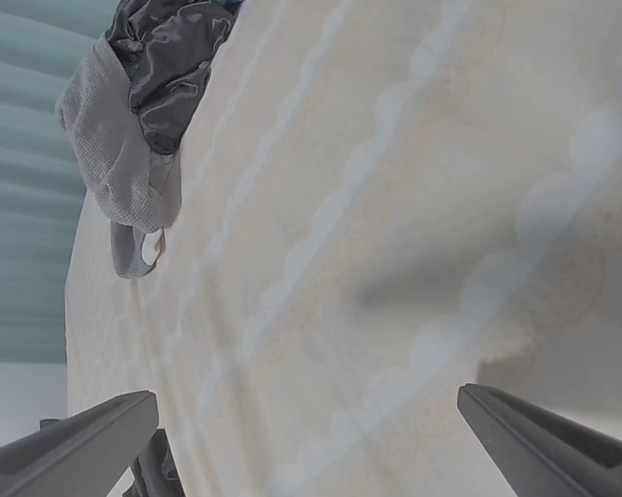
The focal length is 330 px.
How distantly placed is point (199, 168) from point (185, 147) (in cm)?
5.4

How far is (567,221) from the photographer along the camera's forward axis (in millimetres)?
83

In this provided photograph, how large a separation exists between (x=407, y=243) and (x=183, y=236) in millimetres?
212

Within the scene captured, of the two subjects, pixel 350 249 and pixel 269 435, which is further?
pixel 269 435

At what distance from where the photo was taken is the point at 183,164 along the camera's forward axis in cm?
30.2

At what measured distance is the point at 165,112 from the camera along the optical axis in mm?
301

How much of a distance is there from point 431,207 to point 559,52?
71 millimetres

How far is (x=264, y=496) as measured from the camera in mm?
160

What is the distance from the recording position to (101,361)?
507 mm

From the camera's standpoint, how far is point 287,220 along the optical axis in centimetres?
17.6

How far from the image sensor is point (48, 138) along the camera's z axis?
3.863ft

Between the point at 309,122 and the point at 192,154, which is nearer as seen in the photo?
the point at 309,122

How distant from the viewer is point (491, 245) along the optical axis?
0.099 metres

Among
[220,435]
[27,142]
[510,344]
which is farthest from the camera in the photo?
[27,142]

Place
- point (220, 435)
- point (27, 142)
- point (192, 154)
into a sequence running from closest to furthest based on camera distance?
point (220, 435), point (192, 154), point (27, 142)

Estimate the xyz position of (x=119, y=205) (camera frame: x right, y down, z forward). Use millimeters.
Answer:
(-170, -37, 267)

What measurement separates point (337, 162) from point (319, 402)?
0.112 m

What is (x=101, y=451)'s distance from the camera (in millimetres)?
62

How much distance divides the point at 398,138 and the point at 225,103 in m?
0.182

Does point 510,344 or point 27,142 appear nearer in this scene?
point 510,344

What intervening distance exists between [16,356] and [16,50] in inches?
86.10

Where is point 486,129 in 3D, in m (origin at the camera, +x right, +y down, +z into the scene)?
(0.061, -0.041, 0.103)

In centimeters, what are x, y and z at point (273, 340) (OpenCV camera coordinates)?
(-1.9, 4.9, 17.2)
